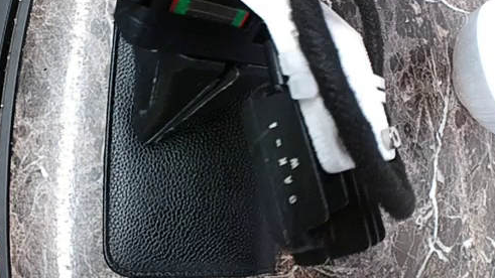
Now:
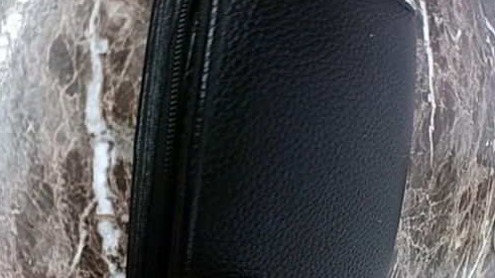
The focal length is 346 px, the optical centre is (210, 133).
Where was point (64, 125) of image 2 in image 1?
[102, 54]
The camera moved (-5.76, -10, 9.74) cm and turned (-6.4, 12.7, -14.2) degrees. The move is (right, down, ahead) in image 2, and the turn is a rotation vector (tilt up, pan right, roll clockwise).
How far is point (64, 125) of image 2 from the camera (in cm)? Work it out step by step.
In image 1: (102, 54)
Lens distortion: too large to triangulate
Depth by eye ≈ 10.4 cm
